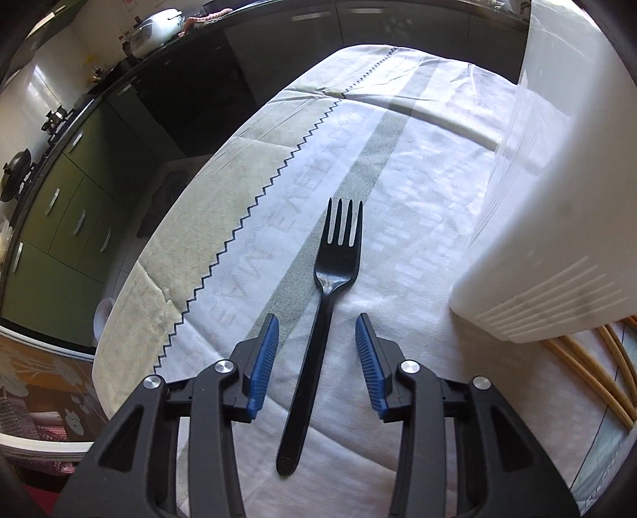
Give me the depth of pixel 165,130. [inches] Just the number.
40.5
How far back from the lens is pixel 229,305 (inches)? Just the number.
5.8
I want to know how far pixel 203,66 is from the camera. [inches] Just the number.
26.0
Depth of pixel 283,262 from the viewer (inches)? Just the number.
5.9
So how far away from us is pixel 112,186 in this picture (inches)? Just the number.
39.4
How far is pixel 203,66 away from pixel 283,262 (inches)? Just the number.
40.1
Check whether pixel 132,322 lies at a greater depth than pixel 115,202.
No
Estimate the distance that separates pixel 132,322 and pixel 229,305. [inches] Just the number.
4.0
